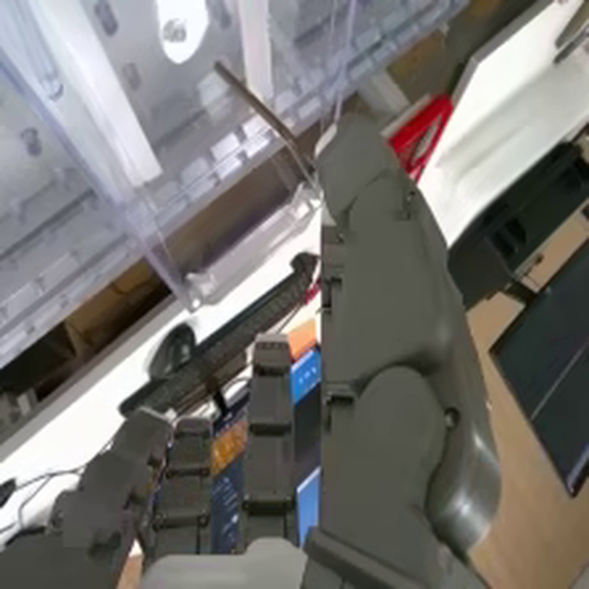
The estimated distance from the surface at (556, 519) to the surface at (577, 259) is 2.158 metres.
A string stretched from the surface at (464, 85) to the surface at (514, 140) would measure 0.360 metres.
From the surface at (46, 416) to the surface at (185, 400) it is 0.356 metres.
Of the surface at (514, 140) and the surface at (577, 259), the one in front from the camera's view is the surface at (514, 140).
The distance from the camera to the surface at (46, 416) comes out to 0.514 metres.
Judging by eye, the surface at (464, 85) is 0.688 metres from the camera.
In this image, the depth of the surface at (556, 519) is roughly 2.519 metres.
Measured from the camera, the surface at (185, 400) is 0.850 metres away.
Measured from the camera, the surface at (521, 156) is 0.925 metres away.
